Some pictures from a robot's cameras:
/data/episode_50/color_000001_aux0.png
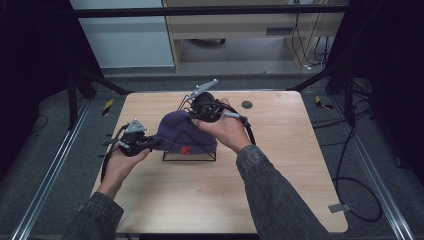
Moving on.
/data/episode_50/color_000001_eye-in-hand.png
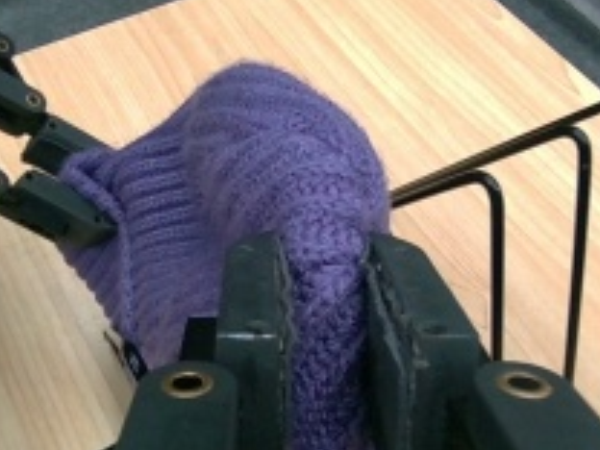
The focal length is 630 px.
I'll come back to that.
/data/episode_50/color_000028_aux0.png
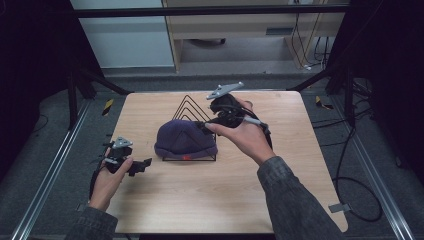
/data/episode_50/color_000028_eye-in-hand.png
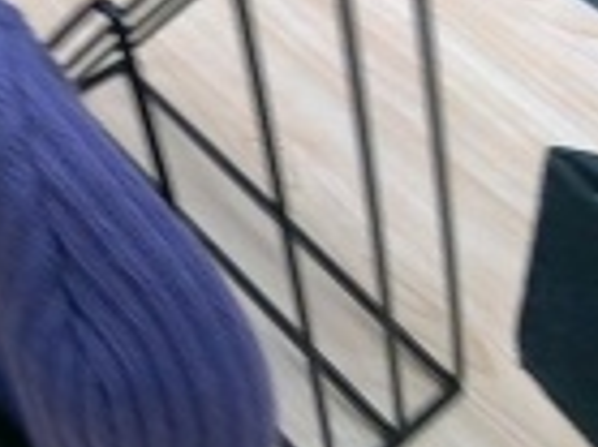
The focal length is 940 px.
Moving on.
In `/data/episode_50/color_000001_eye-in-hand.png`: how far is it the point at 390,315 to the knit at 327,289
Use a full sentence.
The distance separating the point at 390,315 and the knit at 327,289 is roughly 13 mm.
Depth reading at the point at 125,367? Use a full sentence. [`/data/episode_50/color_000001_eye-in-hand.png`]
In camera coordinates, the point at 125,367 has a depth of 305 mm.
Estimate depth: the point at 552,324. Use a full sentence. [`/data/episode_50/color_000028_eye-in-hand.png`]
The depth of the point at 552,324 is 99 mm.
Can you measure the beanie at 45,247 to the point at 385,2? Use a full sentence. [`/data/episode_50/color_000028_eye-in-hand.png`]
The 3D distance between the beanie at 45,247 and the point at 385,2 comes to 311 mm.
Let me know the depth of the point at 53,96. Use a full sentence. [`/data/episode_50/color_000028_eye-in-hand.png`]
Looking through the camera, the point at 53,96 is about 176 mm away.
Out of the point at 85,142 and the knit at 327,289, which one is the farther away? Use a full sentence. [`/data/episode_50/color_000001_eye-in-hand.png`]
Of the two, the point at 85,142 and the knit at 327,289, the farther is the point at 85,142.
